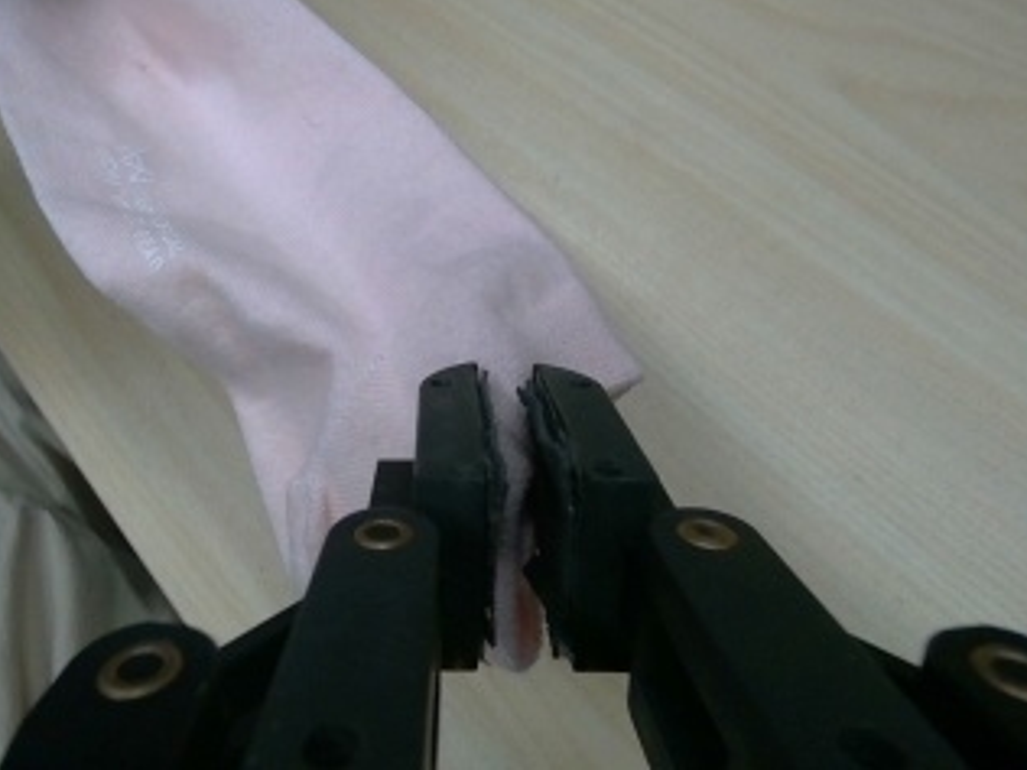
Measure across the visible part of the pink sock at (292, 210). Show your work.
Physical span ~ 6.2 cm
Edges: (138, 317), (427, 117)
Span in the image = sqrt((427 - 138)**2 + (317 - 117)**2) = 351 px
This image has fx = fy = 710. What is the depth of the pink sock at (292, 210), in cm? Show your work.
Distance = focal length * physical span / span in the image = 710 * 6.2 / 351 = 12.5 cm
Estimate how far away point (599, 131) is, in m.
0.217
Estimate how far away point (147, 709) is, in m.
0.053
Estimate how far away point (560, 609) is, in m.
0.079
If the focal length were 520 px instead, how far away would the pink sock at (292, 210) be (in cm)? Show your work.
Distance = focal length * physical span / span in the image = 520 * 6.2 / 351 = 9.2 cm
